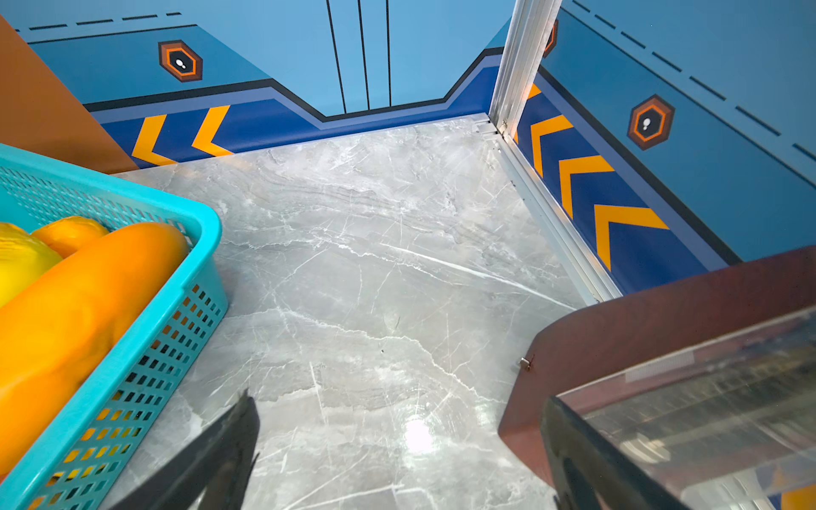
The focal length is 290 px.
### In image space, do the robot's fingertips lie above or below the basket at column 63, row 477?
The robot's fingertips appear above the basket at column 63, row 477 in the shot.

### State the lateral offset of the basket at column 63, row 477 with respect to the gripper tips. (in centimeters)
Best guess: 19.9 centimeters left.

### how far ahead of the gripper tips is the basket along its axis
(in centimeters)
3.1 centimeters along the approach axis.

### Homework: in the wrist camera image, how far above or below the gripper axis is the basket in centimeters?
10.0 centimeters down.

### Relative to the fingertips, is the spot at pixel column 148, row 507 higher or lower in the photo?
In the photo, the spot at pixel column 148, row 507 appears lower than the fingertips.

